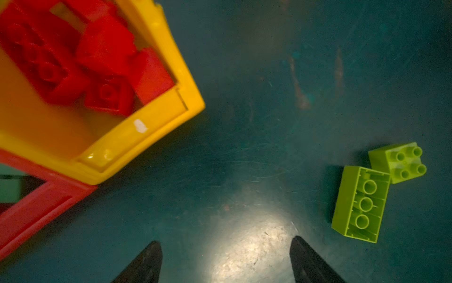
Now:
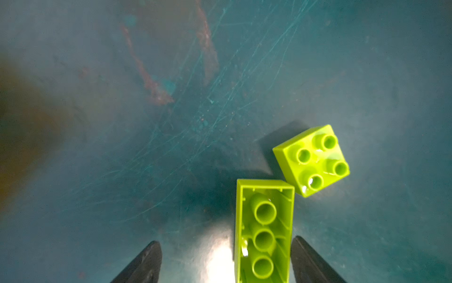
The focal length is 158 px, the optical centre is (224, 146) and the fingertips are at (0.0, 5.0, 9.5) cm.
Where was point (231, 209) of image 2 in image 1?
[334, 185]
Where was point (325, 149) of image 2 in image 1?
[414, 155]
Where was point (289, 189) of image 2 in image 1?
[388, 175]
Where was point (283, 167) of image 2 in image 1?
[379, 162]
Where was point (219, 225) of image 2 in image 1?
[324, 194]
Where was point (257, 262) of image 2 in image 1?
[359, 218]
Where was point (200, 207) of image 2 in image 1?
[314, 179]
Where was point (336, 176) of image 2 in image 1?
[417, 173]
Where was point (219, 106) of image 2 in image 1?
[339, 117]
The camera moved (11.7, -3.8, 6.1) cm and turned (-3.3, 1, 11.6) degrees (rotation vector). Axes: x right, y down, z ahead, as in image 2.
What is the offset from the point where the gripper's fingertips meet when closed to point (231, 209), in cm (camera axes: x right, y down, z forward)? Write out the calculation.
Match in image 1: (334, 185)
Lens distortion: small
With the camera's turn undone = (334, 185) rotated by (3.3, -1, -11.6) degrees = (334, 153)
Shift in x = 334 - 231 = 103 px
Pixels from centre = 334 - 224 = 110 px
Depth = (focal length * move right - pixels from centre * move ahead) / shift = (158 * 11.7 - 110 * 6.1) / 103 = (1848.6 - 671) / 103 = 1177.6 / 103 = 11.4 cm
Right of the camera ~ 0.5 cm
Down from the camera ~ 4.3 cm
Offset = (right, down, depth) - fingertips = (0.5, 4.3, 11.4) - (0.0, 5.0, 9.5) = (0.5, -0.7, 1.9) cm
Would the fingertips close on that exact spot? no
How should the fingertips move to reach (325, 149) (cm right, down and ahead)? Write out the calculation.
Match in image 1: (414, 155)
Lens distortion: small
With the camera's turn undone = (414, 155) rotated by (3.3, -1, -11.6) degrees = (405, 108)
Shift in x = 405 - 325 = 80 px
Pixels from centre = 405 - 224 = 181 px
Depth = (focal length * move right - pixels from centre * move ahead) / shift = (158 * 11.7 - 181 * 6.1) / 80 = (1848.6 - 1104.1) / 80 = 744.5 / 80 = 9.3 cm
Right of the camera = (x - centre x) * depth / focal length = (325 - 224) * 9.3 / 158 = 5.9 cm
Down from the camera = (y - centre y) * depth / focal length = (149 - 146) * 9.3 / 158 = 0.2 cm
Offset = (right, down, depth) - fingertips = (5.9, 0.2, 9.3) - (0.0, 5.0, 9.5) = (5.9, -4.8, -0.2) cm
Would the fingertips close on that exact spot? no
